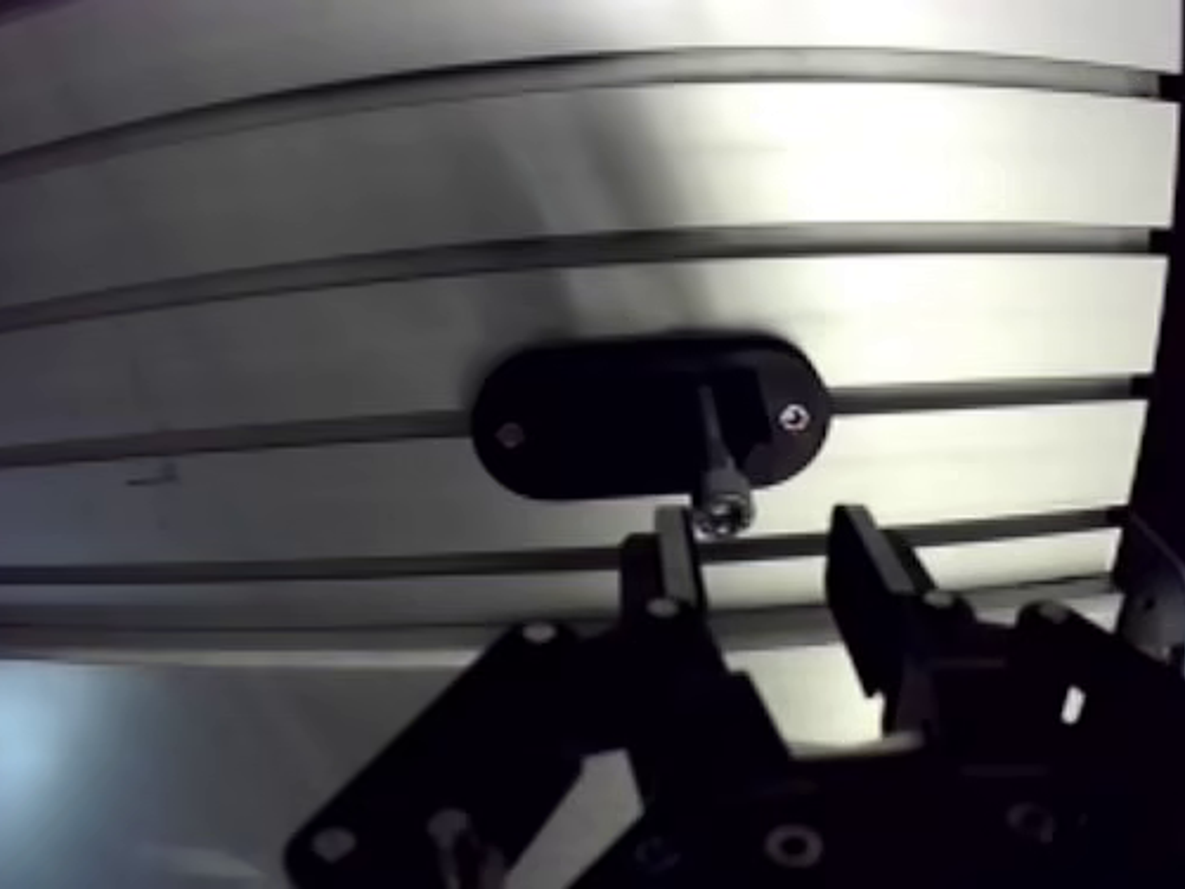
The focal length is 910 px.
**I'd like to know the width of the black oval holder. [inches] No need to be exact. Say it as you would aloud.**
Two inches.

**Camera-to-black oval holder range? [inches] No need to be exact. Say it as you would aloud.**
Ten inches.

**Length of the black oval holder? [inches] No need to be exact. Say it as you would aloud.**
Four inches.

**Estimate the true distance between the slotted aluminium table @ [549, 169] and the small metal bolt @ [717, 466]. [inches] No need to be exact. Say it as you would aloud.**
Four inches.

